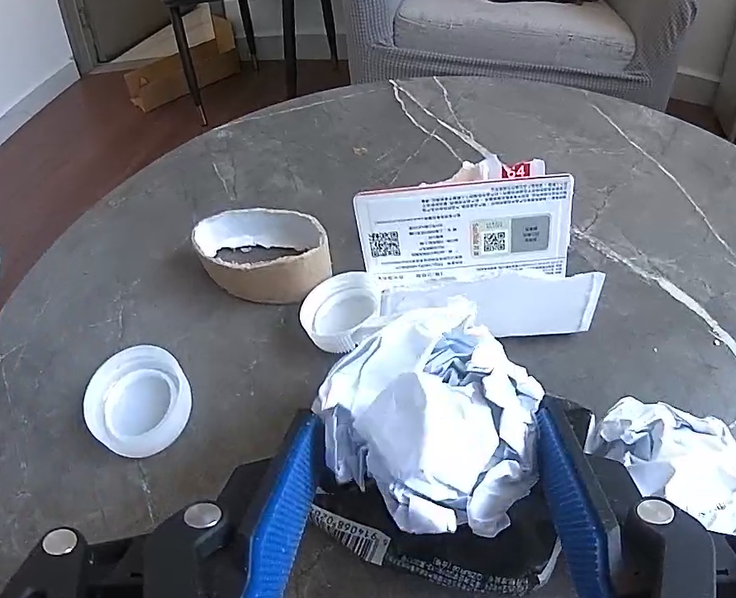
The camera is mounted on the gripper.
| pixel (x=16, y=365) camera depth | 18.4 cm |
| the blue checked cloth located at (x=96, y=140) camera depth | not in frame |
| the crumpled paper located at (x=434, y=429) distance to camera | 10.3 cm |
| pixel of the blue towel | not in the image |
